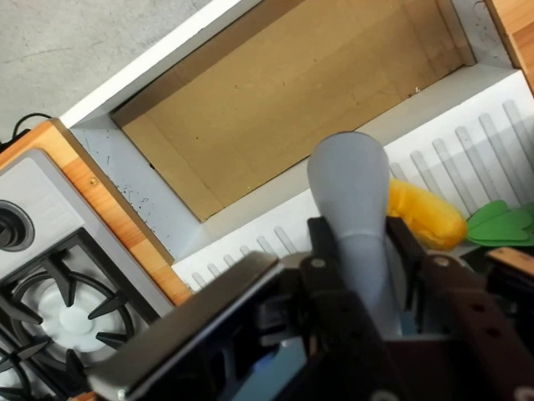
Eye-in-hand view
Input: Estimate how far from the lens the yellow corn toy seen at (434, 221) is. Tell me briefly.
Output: Looks like 29.8 cm.
